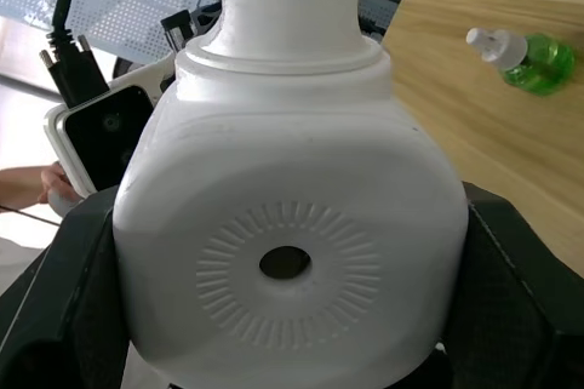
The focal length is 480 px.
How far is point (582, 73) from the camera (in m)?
0.35
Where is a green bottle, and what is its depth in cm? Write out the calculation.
Location: (534, 62)
Edges: (466, 40), (571, 75)
Apparent size = sqrt((571 - 466)**2 + (75 - 40)**2) = 111 px
Physical size ~ 8.2 cm
Distance = focal length * physical size / apparent size = 480 * 8.2 / 111 = 35.5 cm
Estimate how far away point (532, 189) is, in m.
0.35
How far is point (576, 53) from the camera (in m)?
0.36
